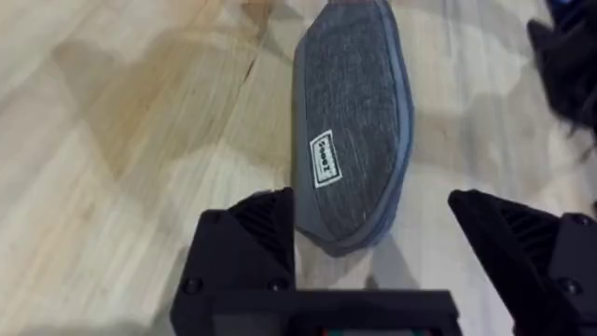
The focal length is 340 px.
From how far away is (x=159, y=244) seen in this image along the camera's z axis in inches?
8.35

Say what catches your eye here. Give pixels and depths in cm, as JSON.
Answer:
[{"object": "bag", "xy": [354, 140], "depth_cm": 21.3}]

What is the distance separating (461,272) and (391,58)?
0.606 feet

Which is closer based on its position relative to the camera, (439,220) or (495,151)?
(439,220)

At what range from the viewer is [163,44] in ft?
0.957

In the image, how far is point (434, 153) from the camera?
1.105ft

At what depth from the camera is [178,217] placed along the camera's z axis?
224mm

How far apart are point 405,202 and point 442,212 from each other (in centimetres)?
3.8

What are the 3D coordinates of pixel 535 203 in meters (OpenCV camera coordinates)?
(0.249, 0.034, 0.352)

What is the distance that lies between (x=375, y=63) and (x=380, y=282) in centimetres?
15.5

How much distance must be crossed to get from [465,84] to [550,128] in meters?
0.130

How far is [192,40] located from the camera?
30.4 cm

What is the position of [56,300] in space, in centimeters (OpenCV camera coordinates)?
(-12.8, 6.9, 18.1)

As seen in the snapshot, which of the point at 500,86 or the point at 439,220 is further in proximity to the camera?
the point at 500,86

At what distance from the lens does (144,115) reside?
25.2 cm

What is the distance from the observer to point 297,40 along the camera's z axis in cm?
35.0

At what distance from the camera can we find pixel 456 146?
1.161 ft

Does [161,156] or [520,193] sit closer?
[161,156]
